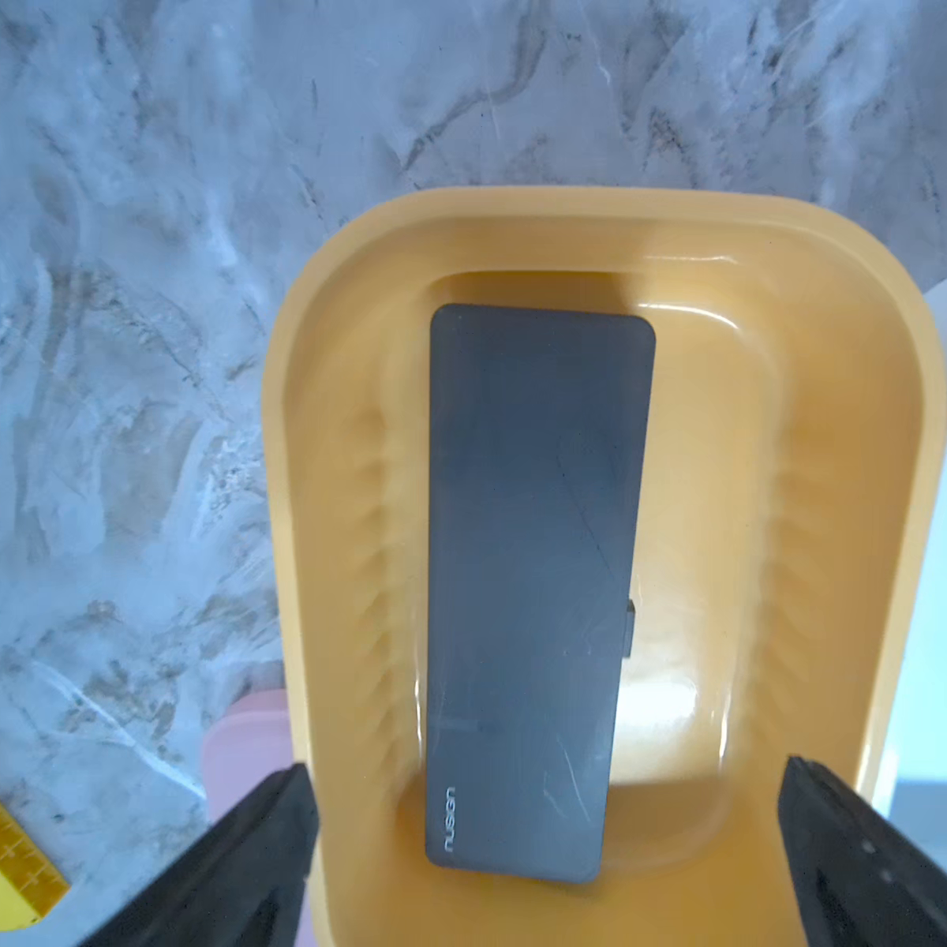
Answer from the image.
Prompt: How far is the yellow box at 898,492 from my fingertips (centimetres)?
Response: About 10.4cm from the yellow box at 898,492.

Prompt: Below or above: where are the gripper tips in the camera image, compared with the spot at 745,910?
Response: The gripper tips appear above the spot at 745,910 in the camera image.

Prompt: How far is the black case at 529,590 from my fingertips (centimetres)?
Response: About 7.7cm from the black case at 529,590.

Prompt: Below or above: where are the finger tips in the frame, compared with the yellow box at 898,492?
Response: In the frame, the finger tips are below the yellow box at 898,492.

